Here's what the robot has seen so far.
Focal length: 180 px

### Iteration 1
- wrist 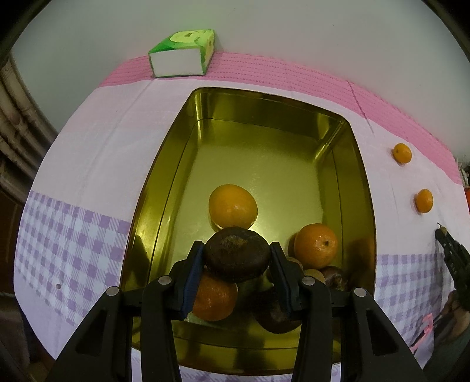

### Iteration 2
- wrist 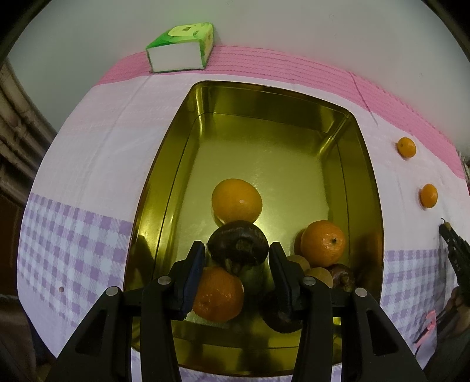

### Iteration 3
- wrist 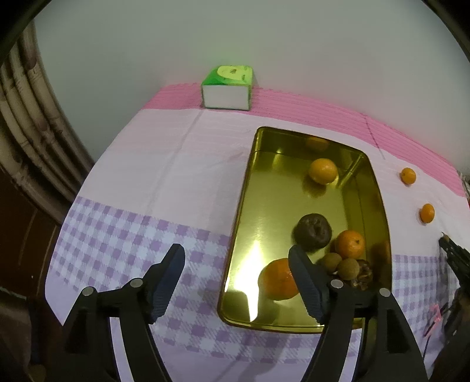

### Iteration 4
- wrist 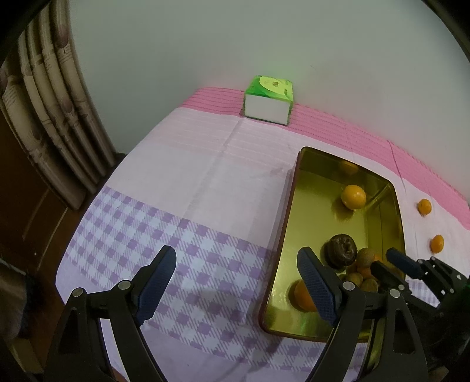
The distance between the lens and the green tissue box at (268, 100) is 31.1 cm.
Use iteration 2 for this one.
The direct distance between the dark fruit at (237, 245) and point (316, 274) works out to 5.9 cm.
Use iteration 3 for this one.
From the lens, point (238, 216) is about 16.2 cm away.
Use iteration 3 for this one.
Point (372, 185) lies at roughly 19.7 cm from the camera.
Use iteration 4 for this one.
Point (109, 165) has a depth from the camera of 88.6 cm.
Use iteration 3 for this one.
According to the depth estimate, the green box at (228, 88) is 29.9 cm from the camera.
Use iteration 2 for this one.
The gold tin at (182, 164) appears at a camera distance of 16.9 cm.
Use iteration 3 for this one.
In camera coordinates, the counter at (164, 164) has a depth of 25.6 cm.
